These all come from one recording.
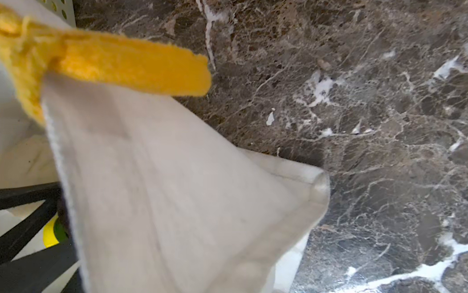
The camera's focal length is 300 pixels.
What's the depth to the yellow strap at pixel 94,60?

6.6 cm

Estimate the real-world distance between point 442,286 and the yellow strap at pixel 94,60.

30.1 cm

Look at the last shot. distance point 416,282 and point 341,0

22.6 cm

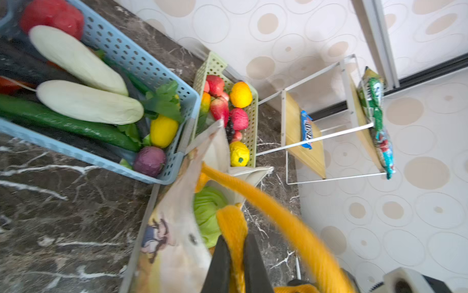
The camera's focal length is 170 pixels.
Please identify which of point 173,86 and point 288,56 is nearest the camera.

point 173,86

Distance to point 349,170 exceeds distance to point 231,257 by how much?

66.8 cm

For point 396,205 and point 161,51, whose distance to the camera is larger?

point 396,205

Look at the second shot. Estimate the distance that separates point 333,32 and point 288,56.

13.4 cm

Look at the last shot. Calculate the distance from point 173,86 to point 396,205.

83.0 cm

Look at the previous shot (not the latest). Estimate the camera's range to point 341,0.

28.0 cm

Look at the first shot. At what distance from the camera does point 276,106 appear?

28.2 cm

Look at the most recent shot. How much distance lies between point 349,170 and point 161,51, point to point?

82.9 cm

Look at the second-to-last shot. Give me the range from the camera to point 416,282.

26.2 cm

